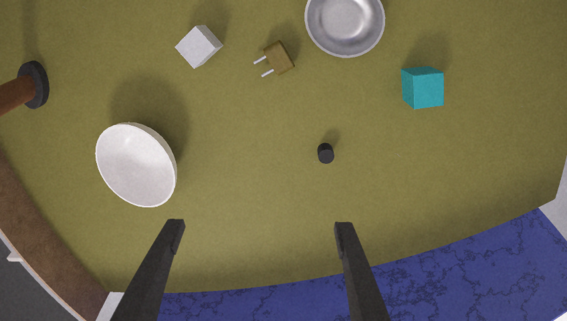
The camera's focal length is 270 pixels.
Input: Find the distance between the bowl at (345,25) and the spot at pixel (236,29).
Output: 13.5 cm.
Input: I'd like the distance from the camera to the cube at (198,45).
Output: 28.4 cm.
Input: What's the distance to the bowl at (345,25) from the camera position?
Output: 29.6 cm.
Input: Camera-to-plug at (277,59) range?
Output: 30.2 cm.
